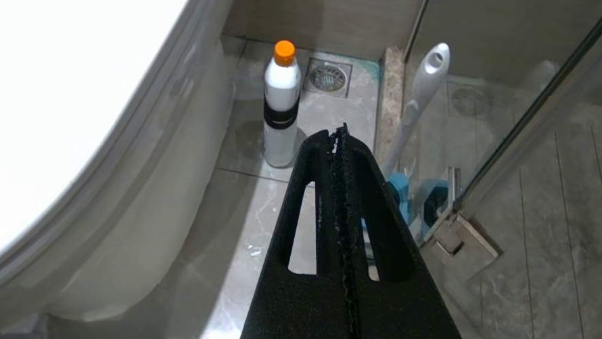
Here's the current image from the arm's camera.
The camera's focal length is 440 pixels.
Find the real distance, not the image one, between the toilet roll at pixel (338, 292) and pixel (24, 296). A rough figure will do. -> I don't see any toilet roll in this image.
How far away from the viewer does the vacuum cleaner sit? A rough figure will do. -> I can't tell, because I don't see any vacuum cleaner.
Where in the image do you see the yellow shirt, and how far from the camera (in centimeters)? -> The camera can't see the yellow shirt from here.
220 centimeters — is the floor drain closer than that to the camera? (yes/no) -> Yes.
Depth of pixel (488, 286) from the viewer? A rough figure will do. -> 49 centimeters.
Nearer to camera: pixel (316, 24), or pixel (22, 273)? -> Pixel (22, 273), by the look of it.
